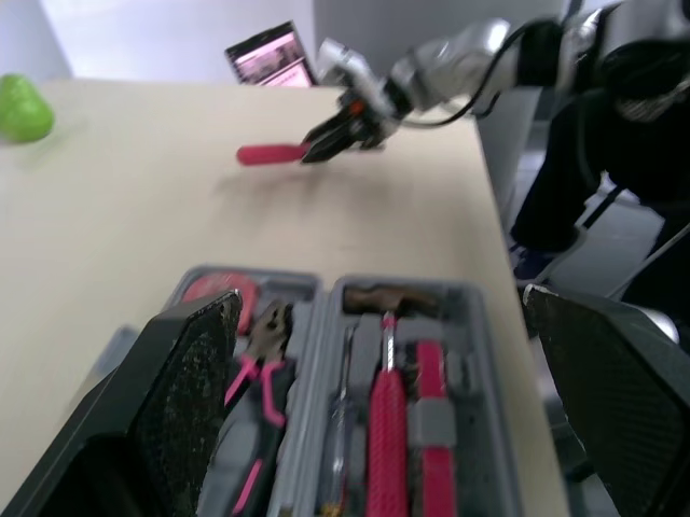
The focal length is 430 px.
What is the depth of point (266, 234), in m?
0.425
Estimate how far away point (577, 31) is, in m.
0.364
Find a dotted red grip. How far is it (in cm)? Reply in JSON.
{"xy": [386, 490], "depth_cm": 22.2}
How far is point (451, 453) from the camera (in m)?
0.241
